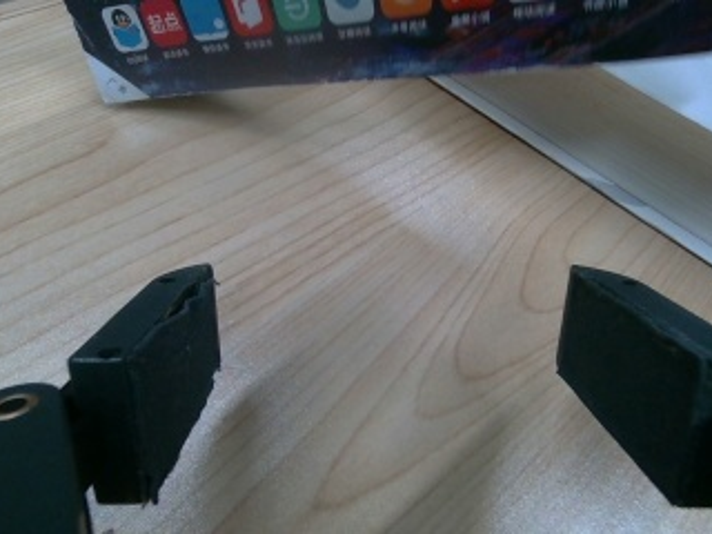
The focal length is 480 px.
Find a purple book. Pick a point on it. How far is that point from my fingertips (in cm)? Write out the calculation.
Where the fingertips would meet: pixel (382, 300), depth ≈ 11.4 cm
Purple book: pixel (426, 34), depth ≈ 12.8 cm
Ahead = object depth − fingertip depth = 12.8 − 11.4 = 1.4 cm
Right of the fingertips ≈ 1.3 cm
Down from the fingertips ≈ -7.0 cm
Distance = √(ahead² + right² + down²) = √(1.4² + 1.3² + (-7.0)²) = 7.3 cm
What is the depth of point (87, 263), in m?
0.131
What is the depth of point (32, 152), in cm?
15.2
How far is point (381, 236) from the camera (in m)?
0.145
